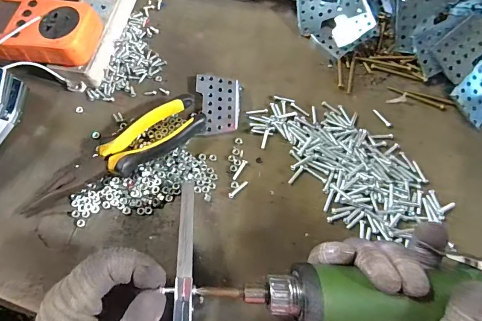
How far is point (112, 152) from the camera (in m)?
0.315
